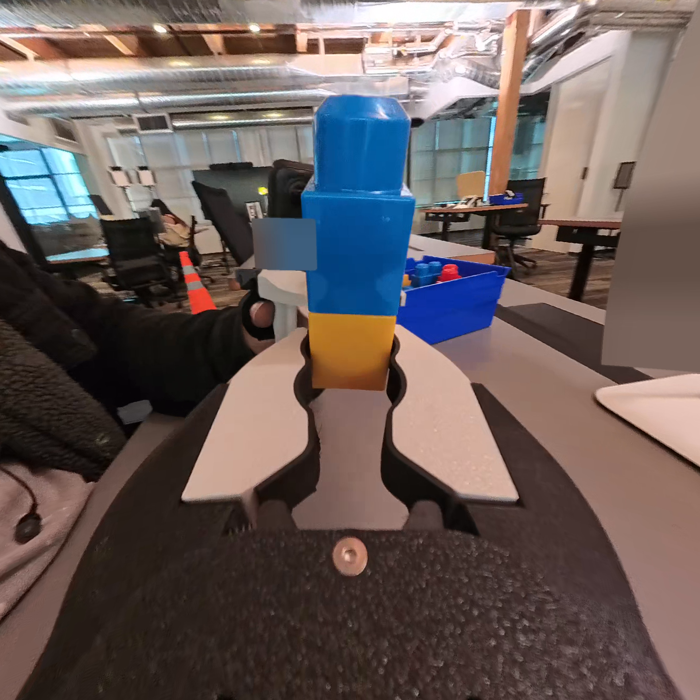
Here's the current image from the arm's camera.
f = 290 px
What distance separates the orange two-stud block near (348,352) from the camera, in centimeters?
11.1 cm
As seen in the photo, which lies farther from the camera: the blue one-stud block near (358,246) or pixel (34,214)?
pixel (34,214)
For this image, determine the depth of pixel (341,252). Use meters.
0.088 m
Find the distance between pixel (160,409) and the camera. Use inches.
14.0 in
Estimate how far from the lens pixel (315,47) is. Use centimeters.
425.2 cm
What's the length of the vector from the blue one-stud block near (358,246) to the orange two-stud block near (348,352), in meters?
0.040 m
